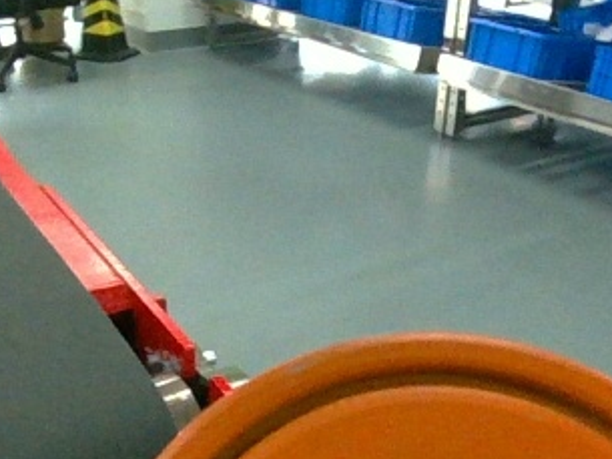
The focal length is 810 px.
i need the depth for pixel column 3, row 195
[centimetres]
74.8
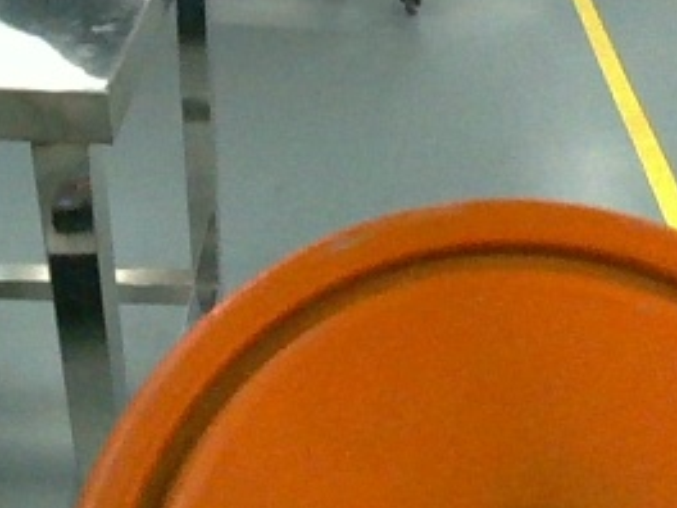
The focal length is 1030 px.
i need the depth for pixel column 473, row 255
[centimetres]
8.2
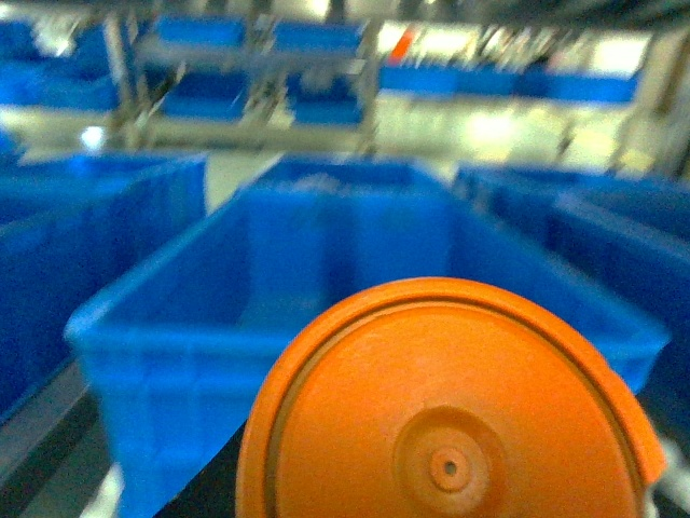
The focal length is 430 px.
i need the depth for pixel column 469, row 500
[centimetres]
7.3
